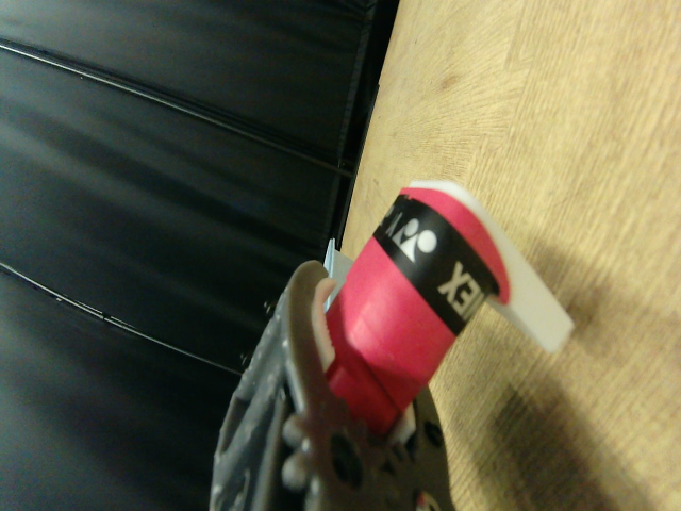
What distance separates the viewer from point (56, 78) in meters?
0.652

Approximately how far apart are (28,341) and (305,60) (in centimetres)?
81.9

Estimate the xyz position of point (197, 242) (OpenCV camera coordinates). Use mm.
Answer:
(-265, 23, 669)

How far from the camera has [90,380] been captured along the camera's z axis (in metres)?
0.624

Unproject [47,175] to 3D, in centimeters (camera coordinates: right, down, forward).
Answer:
(-57.5, -11.9, 65.7)

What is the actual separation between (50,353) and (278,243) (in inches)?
19.83

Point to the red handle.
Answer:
[415,308]

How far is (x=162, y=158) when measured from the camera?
2.182ft

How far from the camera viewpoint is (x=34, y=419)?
59.9cm

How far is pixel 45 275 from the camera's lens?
656 millimetres

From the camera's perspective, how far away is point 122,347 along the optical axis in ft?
2.116

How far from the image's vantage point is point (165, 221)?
0.665m

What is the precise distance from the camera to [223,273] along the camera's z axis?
67.1cm

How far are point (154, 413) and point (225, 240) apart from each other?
0.364 meters

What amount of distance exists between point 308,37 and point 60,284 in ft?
2.427
